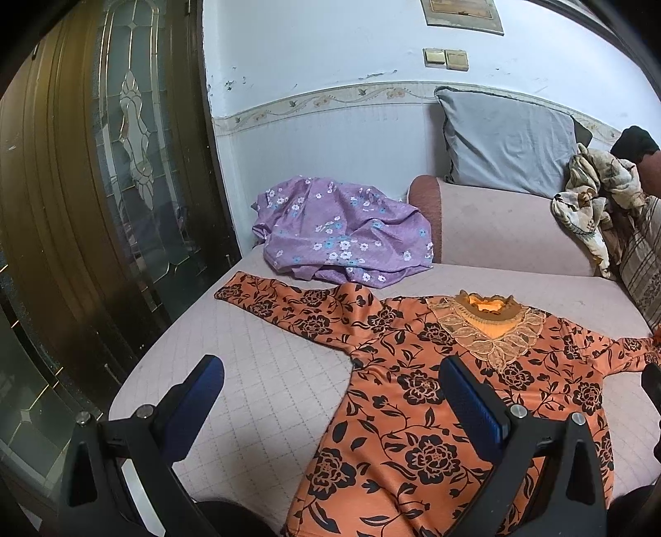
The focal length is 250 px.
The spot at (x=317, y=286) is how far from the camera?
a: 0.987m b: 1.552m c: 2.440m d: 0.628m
d: 0.628m
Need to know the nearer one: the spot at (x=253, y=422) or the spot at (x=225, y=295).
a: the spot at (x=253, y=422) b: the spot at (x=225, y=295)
a: the spot at (x=253, y=422)
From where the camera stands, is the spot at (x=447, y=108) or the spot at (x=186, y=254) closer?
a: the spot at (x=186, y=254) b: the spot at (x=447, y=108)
b: the spot at (x=447, y=108)
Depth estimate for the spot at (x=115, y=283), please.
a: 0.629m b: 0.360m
a: 0.629m
